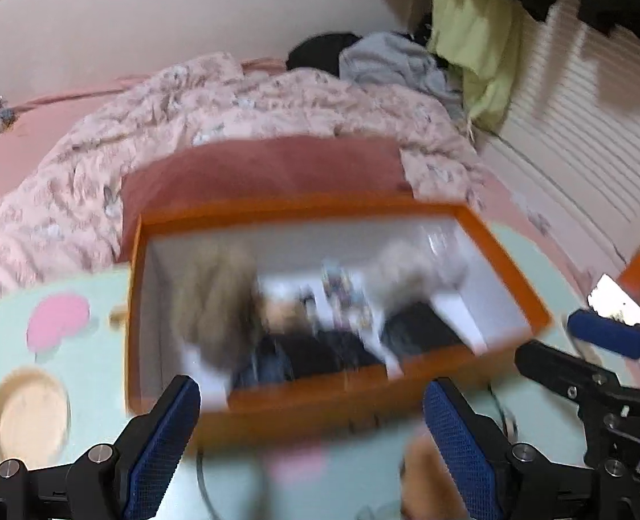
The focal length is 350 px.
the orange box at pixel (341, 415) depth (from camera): 17 cm.
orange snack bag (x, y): Not in the image.
